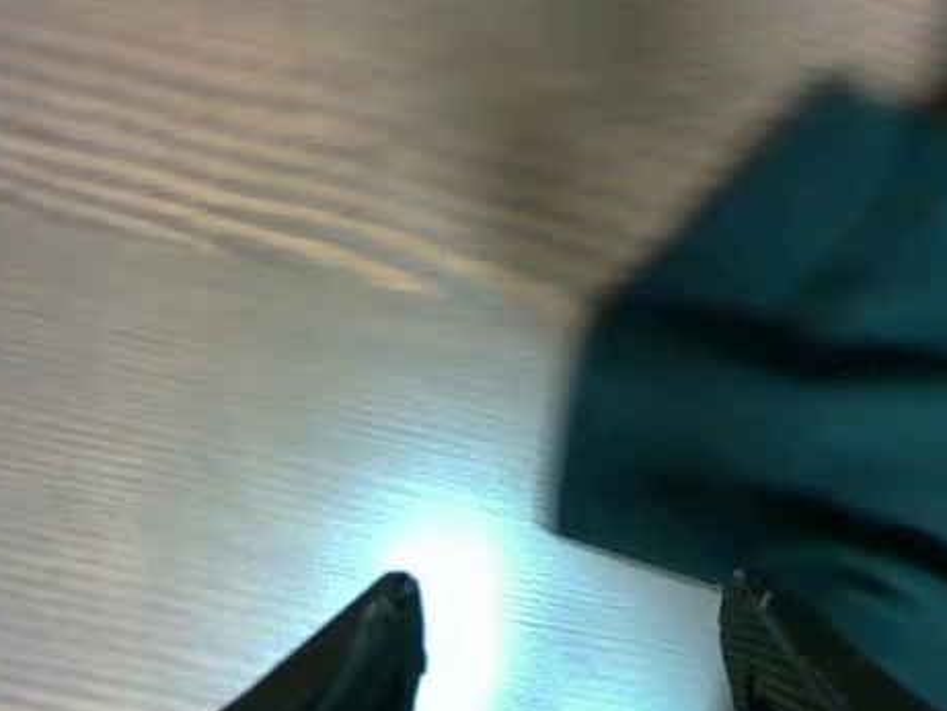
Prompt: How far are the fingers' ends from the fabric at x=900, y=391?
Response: about 0.202 m

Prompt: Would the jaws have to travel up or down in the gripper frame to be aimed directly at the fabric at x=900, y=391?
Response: down

